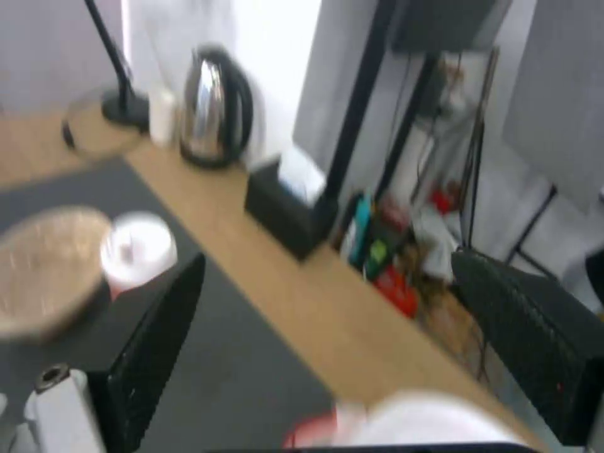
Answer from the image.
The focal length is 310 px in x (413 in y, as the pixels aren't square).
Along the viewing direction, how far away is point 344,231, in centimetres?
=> The distance between the lens and point 344,231 is 121.4 centimetres.
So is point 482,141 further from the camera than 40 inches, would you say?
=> Yes.
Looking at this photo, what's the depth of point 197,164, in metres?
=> Relative to the camera, point 197,164 sits at a depth of 0.843 metres.
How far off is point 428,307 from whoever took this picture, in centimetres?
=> The distance between the lens and point 428,307 is 192.8 centimetres.
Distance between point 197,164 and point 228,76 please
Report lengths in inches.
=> The 3D distance between point 197,164 and point 228,76 comes to 8.0 inches.
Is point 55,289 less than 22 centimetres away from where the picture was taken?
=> No.
